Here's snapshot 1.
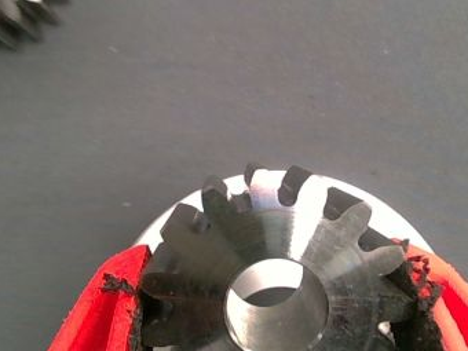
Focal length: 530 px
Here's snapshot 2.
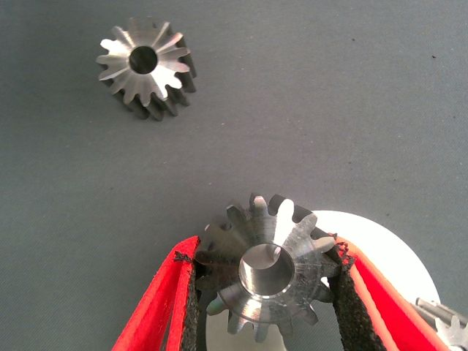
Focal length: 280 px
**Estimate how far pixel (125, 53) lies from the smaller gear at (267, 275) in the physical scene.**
13.3 cm

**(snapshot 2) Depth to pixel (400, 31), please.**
17.6 cm

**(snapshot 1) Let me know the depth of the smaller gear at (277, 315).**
8.5 cm

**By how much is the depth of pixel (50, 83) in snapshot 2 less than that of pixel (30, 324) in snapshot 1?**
2.9 cm

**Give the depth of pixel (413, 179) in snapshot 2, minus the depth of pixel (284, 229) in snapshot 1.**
8.8 cm

